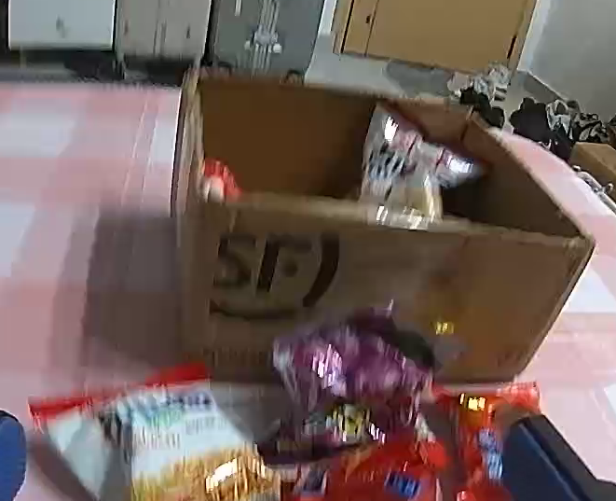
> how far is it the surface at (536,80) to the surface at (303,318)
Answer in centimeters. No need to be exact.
308 centimeters
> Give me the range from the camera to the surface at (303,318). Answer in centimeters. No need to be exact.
31 centimeters
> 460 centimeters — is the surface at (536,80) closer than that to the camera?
yep
